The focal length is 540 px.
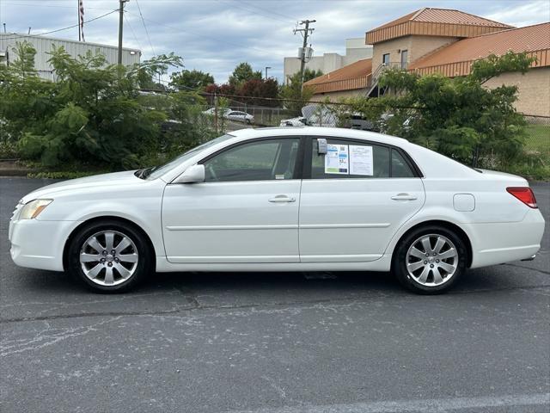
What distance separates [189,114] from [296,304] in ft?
27.1

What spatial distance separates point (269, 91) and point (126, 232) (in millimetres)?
60073

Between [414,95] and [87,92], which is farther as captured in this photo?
[414,95]

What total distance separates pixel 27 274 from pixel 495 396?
4.47 meters

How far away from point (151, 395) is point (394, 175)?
3.08m

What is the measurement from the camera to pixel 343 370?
12.1 ft

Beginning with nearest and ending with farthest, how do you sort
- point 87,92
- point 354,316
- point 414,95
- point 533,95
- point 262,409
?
point 262,409, point 354,316, point 87,92, point 414,95, point 533,95

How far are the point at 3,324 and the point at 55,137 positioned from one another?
290 inches

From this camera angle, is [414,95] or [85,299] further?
[414,95]

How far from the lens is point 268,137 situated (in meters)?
5.20

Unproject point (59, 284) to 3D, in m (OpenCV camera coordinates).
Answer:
(-2.08, 0.75, 5.24)

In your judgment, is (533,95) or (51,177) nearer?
(51,177)

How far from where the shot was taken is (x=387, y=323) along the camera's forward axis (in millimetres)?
4547

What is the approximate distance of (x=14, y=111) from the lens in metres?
11.2

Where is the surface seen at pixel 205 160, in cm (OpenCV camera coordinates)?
(-65, -43, 508)

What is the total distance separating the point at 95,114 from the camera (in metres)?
11.4

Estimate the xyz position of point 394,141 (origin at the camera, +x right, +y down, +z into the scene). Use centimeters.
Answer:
(119, -64, 539)

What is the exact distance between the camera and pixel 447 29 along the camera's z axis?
44062mm

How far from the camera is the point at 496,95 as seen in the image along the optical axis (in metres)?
13.1

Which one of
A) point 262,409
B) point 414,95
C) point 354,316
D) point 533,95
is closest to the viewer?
point 262,409

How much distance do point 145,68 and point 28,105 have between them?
2.46 metres

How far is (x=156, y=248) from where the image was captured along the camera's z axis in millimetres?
4934

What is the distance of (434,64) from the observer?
4091 cm
